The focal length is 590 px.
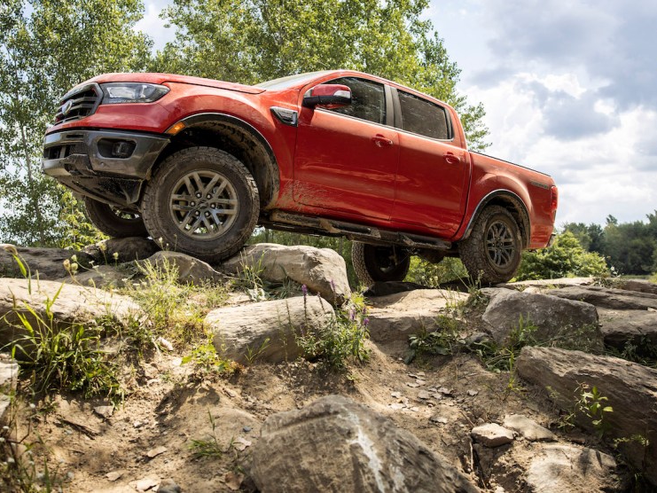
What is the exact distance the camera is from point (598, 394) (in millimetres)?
3963

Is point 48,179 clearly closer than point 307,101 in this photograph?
No

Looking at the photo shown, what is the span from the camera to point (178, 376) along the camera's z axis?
139 inches

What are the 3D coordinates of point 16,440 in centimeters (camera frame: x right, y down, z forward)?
(-148, 92, 275)

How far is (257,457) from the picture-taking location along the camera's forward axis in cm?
272

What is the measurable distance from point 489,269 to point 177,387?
15.6 feet

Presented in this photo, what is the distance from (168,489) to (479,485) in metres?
1.79

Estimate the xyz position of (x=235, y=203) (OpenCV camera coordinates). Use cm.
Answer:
(-80, -37, 505)

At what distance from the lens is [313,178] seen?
547 cm

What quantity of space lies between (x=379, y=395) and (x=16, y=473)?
2.26 meters

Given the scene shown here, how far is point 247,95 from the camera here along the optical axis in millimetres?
5177

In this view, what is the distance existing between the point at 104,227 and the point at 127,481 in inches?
147

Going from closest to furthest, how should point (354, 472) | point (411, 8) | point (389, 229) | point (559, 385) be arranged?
point (354, 472), point (559, 385), point (389, 229), point (411, 8)

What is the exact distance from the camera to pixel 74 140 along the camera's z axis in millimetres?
4710

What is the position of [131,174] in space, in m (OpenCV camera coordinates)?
(-1.58, -0.58, 4.70)

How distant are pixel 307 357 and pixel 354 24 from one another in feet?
68.5

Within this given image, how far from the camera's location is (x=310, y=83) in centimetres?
562

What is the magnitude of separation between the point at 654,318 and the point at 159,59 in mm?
24125

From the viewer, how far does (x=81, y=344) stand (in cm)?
333

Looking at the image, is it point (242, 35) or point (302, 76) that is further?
point (242, 35)

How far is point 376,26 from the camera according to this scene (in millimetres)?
22624

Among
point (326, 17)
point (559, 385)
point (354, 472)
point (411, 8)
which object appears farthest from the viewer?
point (411, 8)
